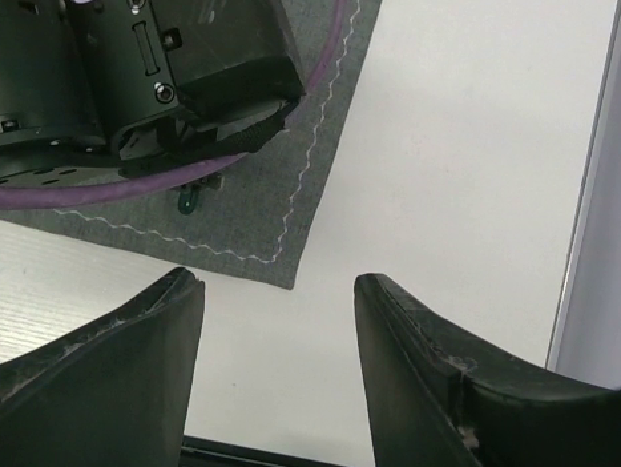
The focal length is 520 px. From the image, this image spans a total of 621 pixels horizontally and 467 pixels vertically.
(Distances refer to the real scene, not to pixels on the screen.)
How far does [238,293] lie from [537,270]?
0.298 metres

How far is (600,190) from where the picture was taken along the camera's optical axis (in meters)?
0.557

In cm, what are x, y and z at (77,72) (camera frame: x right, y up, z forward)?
(-7.7, 5.3, 16.7)

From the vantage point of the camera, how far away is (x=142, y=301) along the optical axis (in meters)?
0.111

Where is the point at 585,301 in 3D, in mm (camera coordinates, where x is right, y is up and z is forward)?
(282, -69, 548)

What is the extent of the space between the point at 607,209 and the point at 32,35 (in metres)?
0.565

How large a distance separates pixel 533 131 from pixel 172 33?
0.440m

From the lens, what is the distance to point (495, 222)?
0.518m

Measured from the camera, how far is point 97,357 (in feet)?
0.263

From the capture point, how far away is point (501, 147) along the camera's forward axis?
1.715ft

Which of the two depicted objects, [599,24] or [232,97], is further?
[599,24]

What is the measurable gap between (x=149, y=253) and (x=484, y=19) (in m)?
0.397

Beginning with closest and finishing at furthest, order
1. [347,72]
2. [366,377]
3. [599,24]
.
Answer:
[366,377] < [347,72] < [599,24]

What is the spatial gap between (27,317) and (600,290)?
0.541 metres

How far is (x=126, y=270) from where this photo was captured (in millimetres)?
429

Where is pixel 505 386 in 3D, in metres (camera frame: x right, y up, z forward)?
(0.025, -0.019, 0.068)

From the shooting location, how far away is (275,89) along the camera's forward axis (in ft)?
0.703

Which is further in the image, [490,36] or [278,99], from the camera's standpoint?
[490,36]

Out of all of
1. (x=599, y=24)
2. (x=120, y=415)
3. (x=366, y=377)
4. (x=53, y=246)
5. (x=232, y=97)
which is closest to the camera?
(x=120, y=415)

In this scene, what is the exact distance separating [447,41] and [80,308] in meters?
0.417

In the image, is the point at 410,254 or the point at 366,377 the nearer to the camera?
the point at 366,377

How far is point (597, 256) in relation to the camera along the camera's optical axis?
552mm

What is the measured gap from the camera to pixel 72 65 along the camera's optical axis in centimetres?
16.4
